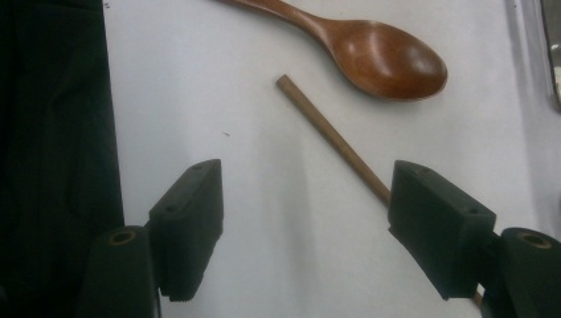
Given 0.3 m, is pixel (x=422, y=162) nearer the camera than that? yes
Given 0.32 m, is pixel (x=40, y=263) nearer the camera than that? yes
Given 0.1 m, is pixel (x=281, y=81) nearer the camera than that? no
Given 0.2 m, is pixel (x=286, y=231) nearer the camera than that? yes
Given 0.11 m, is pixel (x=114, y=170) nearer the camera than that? no
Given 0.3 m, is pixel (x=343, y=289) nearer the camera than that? yes
